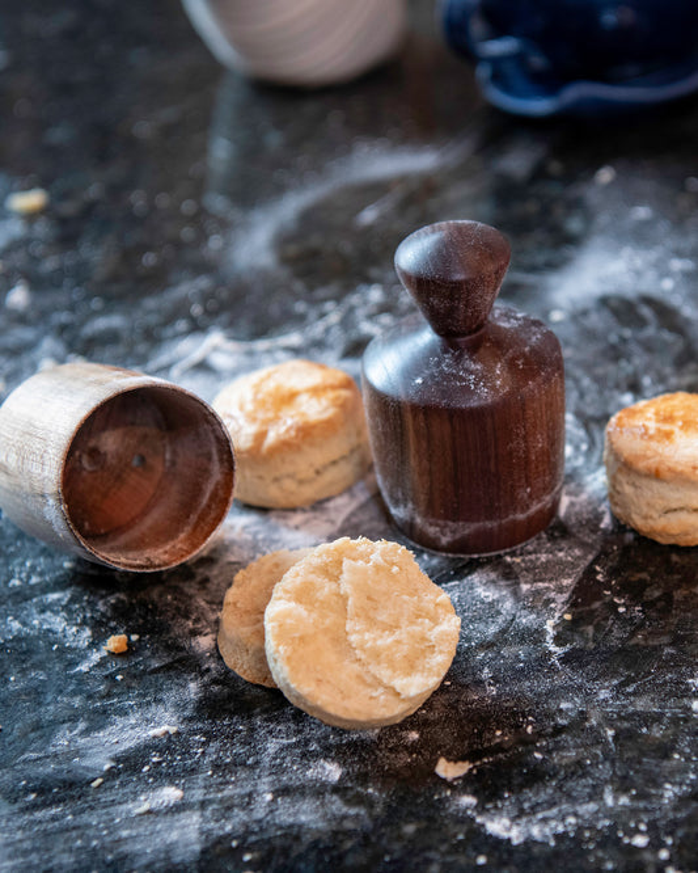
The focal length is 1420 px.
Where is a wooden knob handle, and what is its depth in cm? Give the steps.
Position in the image: (453, 273)
Opposite edges: (453, 222), (455, 336)
Size in pixels = √((455 − 453)² + (336 − 222)²) = 114 px
True size ≈ 3.7 cm
Depth = focal length × true size / size in pixels = 1420 × 3.7 / 114 = 46.1 cm
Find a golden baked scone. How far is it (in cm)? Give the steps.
Position in the image: (359, 635)
Opposite edges: (265, 614), (453, 656)
Size in pixels = √((453 − 265)² + (656 − 614)²) = 193 px
True size ≈ 6.1 cm
Depth = focal length × true size / size in pixels = 1420 × 6.1 / 193 = 44.9 cm
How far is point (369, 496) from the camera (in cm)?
55.1
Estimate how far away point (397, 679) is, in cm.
43.8
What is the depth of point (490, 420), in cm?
47.0
